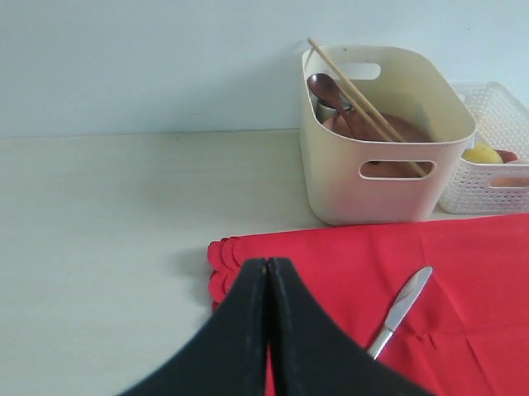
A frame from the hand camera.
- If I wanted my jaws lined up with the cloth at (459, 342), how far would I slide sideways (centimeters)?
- 18.6 cm right.
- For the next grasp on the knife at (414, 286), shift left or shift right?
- Right.
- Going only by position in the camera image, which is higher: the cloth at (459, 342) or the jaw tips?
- The jaw tips.
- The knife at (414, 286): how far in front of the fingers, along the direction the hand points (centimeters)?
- Approximately 26.5 cm.
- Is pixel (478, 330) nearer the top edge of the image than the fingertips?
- No.
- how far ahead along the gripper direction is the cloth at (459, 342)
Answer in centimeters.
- Approximately 21.0 cm.
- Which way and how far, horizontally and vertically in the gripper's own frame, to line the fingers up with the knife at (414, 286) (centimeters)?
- 15.9 cm right and 18.6 cm down.
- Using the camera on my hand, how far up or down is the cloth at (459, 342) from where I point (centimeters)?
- 21.0 cm down.
